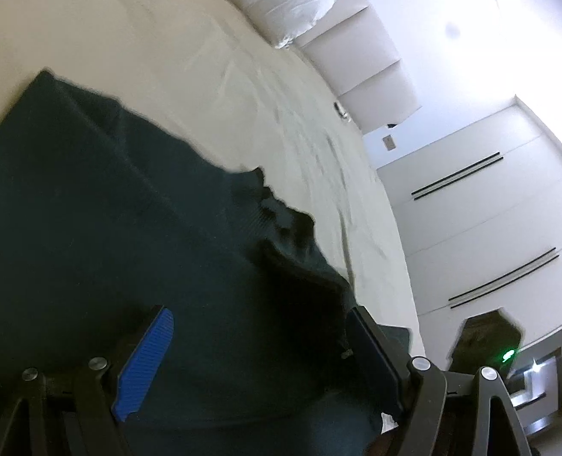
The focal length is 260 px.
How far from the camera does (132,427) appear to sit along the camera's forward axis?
8.0 cm

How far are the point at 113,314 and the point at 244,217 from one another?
0.14 m

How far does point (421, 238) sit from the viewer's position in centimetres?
189.7

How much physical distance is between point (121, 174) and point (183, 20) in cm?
36.1

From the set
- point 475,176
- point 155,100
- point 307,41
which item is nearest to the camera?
point 155,100

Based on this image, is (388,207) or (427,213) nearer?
(388,207)

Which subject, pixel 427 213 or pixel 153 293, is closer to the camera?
pixel 153 293

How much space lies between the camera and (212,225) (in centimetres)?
18.6

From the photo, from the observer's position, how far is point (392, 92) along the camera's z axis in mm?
1637

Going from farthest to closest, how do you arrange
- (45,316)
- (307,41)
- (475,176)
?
(475,176), (307,41), (45,316)

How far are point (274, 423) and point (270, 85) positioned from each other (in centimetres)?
57.8

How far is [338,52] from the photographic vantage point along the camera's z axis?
53.93 inches

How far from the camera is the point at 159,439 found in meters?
0.09

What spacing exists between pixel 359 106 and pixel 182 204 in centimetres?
186.9

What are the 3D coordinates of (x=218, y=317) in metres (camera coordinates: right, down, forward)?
(-0.038, 0.055, 0.155)

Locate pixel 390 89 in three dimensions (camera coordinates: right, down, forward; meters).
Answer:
(0.804, -0.997, 1.620)

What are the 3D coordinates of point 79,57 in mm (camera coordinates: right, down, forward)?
(-153, -138, 130)

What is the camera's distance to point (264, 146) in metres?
0.35

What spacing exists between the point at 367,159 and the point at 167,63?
1415 mm

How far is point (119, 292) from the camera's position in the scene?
107mm

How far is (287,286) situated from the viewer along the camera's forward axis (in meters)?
0.21

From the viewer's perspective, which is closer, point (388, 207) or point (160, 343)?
point (160, 343)

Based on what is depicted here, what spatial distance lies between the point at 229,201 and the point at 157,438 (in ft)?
0.58
